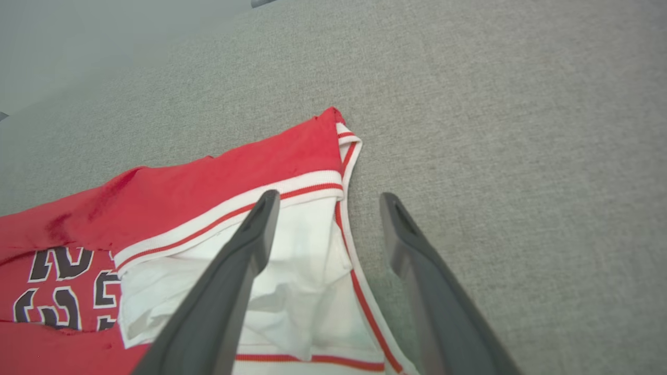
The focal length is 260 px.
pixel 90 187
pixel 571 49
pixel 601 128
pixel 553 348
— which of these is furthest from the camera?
pixel 90 187

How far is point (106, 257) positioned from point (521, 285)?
0.881 feet

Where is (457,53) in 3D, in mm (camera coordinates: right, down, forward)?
(89, -93, 180)

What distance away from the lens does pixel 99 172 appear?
9.07 inches

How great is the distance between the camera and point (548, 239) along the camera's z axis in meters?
0.125

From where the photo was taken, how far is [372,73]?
191mm

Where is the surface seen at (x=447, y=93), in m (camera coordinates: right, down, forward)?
(0.076, -0.060, 0.168)

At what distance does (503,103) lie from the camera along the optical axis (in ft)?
0.514

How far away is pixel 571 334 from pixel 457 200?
0.079 metres

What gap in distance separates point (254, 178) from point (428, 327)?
0.131 metres

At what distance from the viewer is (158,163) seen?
212mm

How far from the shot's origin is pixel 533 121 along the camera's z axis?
0.486 ft

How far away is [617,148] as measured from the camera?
132 millimetres

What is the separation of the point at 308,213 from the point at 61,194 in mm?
264

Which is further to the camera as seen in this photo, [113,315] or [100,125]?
[100,125]

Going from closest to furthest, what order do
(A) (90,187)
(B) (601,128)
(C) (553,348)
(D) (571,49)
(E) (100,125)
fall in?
(C) (553,348) → (B) (601,128) → (D) (571,49) → (A) (90,187) → (E) (100,125)

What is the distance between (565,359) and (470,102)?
0.143 metres

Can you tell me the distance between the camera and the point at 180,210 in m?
0.167

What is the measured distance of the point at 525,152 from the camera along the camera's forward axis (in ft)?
0.467

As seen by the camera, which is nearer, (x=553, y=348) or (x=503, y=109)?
(x=553, y=348)

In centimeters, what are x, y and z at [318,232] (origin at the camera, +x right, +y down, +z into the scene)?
(-0.8, 2.6, 13.8)

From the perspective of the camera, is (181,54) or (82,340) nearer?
(82,340)

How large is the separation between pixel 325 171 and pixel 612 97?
0.176 metres
